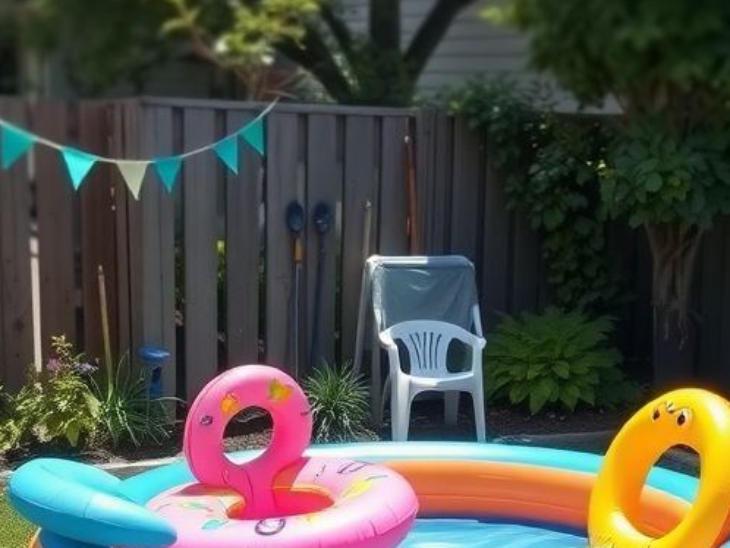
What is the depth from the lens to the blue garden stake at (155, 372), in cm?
654.3
